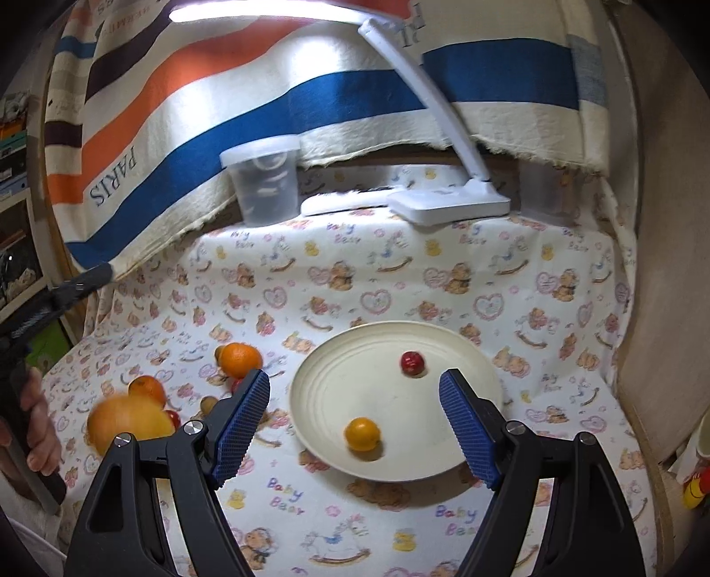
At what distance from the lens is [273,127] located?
31.0cm

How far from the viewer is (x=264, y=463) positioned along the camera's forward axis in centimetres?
19.2

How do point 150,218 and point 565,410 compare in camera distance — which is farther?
point 150,218

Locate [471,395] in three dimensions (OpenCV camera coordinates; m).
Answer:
(0.043, 0.035, 0.089)

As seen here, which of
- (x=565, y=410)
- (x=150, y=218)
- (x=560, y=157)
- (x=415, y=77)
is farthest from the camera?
(x=150, y=218)

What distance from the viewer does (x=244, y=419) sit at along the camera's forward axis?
0.274ft

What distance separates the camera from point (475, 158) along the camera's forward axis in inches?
9.71

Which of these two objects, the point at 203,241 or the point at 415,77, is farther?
the point at 203,241

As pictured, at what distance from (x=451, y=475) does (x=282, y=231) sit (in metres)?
0.295

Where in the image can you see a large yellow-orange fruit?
(126, 421)

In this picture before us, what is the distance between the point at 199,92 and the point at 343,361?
0.388 metres

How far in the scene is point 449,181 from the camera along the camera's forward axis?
12.96 inches

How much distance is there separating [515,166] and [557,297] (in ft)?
0.584

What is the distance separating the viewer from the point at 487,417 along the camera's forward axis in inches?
3.00

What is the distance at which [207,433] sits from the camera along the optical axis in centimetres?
6.8

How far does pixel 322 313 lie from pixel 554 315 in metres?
0.277

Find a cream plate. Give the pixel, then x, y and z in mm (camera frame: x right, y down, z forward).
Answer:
[466,350], at (116, 54, 265)

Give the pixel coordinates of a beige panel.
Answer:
(665,310)

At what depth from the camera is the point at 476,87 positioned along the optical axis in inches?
6.86

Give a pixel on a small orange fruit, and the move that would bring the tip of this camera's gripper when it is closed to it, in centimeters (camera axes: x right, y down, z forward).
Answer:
(362,434), offset (0.5, 6.5, 5.8)

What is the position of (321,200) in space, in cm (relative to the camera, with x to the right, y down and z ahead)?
(-4.1, -12.3, 32.3)

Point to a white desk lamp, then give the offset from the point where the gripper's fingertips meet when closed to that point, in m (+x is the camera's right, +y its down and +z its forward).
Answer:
(448, 204), offset (0.089, -0.129, 0.113)

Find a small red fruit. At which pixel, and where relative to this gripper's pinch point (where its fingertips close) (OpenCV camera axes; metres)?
(412, 363), offset (0.056, 0.027, 0.132)
